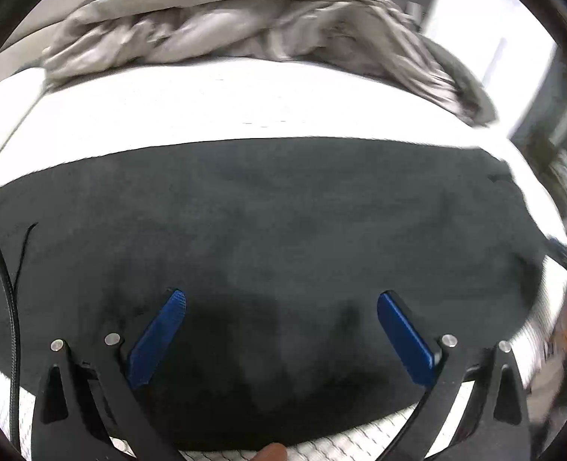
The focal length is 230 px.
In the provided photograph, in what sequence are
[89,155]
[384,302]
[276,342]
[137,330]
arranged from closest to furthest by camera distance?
[137,330], [384,302], [276,342], [89,155]

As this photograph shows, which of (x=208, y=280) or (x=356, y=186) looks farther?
(x=356, y=186)

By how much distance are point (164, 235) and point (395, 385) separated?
0.232 meters

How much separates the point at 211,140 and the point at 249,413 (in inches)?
11.50

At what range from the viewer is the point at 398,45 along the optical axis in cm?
43.1

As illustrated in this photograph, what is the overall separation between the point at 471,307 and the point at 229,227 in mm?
275

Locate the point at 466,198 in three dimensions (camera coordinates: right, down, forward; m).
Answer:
(0.299, -0.051, 0.287)

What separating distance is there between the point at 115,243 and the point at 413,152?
0.414 meters

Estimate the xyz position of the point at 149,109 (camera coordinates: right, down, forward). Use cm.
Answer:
(-22.1, -19.9, 29.4)

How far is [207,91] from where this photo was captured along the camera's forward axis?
34.5 cm

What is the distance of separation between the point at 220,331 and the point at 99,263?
124mm

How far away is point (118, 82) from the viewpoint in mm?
344

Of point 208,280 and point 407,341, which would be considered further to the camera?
point 208,280

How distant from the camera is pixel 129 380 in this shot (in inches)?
2.00

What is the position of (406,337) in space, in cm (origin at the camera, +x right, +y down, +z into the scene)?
(5.3, 4.6, 8.1)

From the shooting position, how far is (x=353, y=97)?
42.9 cm

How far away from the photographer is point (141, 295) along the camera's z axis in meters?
0.150

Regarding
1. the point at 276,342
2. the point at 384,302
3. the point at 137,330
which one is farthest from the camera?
the point at 276,342

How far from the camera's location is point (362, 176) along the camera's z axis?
0.260m

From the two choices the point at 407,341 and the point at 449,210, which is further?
the point at 449,210

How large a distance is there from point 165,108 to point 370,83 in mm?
542

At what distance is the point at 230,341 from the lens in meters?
0.146

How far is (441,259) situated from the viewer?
0.215 meters
